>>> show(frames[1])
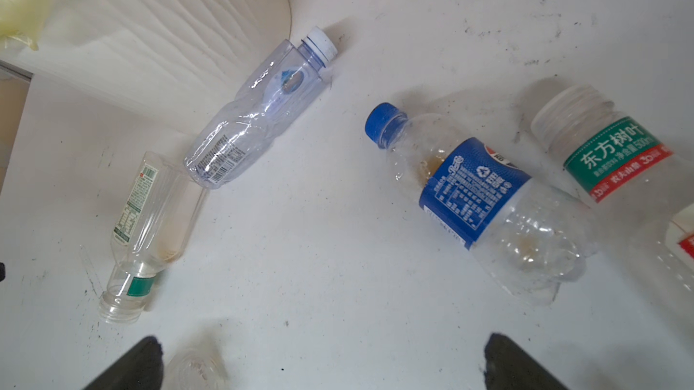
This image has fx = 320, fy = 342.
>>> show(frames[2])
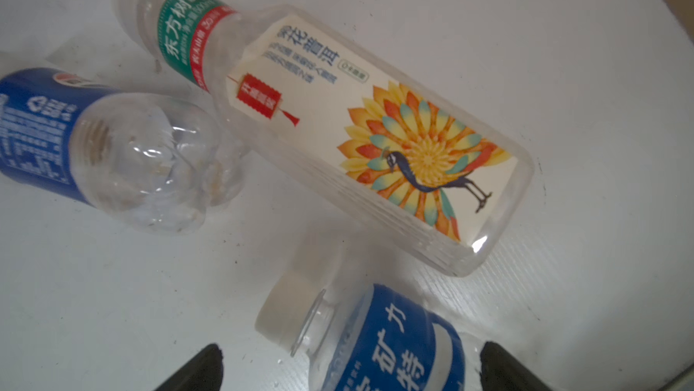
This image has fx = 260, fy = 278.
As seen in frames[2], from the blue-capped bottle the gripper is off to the right.
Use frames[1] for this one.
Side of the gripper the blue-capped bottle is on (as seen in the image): right
